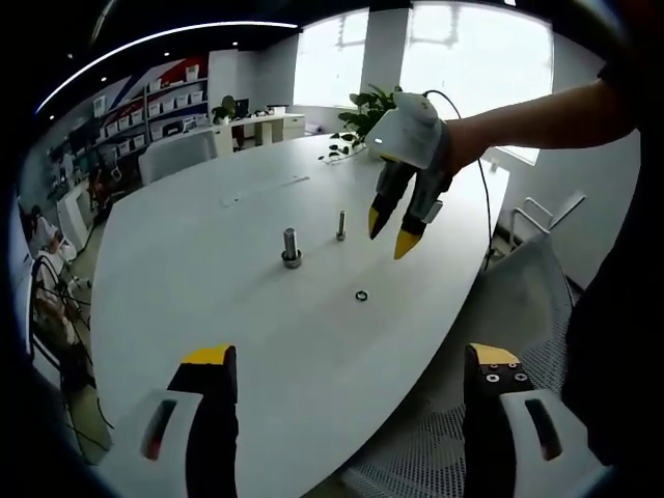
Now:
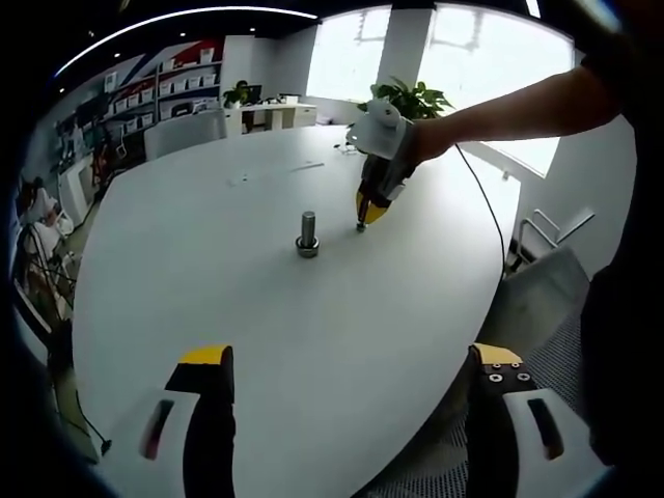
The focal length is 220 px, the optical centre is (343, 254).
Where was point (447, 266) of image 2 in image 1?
[424, 264]
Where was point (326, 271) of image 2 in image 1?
[311, 278]
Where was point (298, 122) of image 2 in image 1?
[287, 133]
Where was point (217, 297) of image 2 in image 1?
[220, 307]
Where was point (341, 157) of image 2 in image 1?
[327, 168]
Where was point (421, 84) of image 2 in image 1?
[398, 88]
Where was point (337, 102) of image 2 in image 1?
[324, 109]
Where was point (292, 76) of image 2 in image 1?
[277, 87]
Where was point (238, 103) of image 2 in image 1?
[226, 118]
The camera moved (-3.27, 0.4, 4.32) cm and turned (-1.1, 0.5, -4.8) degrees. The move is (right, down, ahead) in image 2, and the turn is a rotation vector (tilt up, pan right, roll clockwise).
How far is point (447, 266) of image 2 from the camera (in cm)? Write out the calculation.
Match in image 1: (424, 264)
Lens distortion: too large to triangulate
Estimated depth ≈ 34.8 cm
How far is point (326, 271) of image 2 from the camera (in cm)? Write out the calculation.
Match in image 1: (311, 278)
Lens distortion: small
Without the rotation = (311, 278) rotated by (1.1, -0.5, 4.8) degrees = (307, 271)
Shift in x = 307 − 326 = -19 px
Pixels from centre = 307 − 343 = -36 px
Depth = (focal length × move right − pixels from centre × move ahead) / shift = (220 × (-3.27) − (-36) × 4.32) / (-19) = (-719.4 − (-155.52)) / (-19) = -563.88 / (-19) = 29.7 cm
